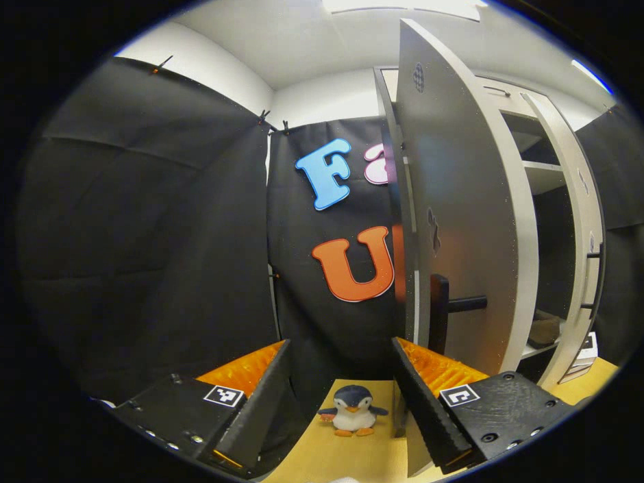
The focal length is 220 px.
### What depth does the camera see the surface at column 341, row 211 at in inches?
37.1

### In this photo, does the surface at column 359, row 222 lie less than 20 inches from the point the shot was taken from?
no

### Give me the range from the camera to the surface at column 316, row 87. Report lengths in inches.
54.1

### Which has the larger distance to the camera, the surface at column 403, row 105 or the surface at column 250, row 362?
surface at column 403, row 105

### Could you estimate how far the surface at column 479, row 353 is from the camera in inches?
4.3

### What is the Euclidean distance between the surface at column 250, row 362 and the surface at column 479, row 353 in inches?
6.1

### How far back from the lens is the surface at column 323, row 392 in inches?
35.4

